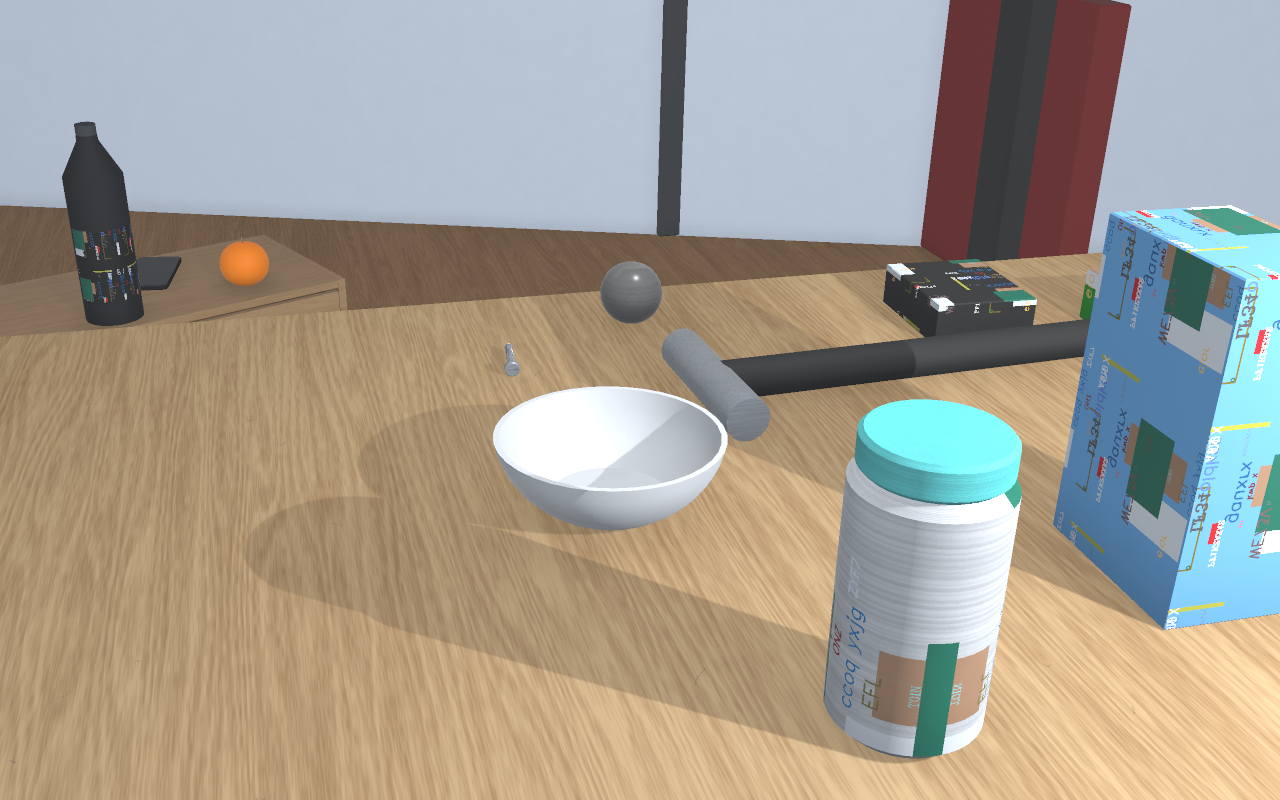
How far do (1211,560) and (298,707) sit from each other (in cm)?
38.9

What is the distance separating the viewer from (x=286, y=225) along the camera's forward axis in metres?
4.145

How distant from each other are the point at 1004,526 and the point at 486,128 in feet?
12.335

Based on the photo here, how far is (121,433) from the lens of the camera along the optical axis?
0.718 m

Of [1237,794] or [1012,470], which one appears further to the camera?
[1237,794]

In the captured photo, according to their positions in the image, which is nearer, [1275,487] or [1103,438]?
[1275,487]

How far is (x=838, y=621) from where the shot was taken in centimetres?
48.1

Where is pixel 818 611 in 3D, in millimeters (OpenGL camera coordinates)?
(80, -95, -574)

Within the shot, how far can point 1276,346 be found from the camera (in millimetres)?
515

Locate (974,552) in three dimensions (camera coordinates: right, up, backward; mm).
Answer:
(116, -53, -443)

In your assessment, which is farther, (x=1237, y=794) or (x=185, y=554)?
(x=185, y=554)

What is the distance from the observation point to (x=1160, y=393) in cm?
55.4

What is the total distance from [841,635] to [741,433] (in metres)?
0.254

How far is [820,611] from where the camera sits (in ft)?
1.883

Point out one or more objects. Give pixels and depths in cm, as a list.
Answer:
- hammer (853,366): 78.3 cm
- jar (921,576): 44.6 cm

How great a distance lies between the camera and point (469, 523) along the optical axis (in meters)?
0.637

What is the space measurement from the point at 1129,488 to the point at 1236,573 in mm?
57

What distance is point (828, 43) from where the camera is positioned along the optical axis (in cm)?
385.7
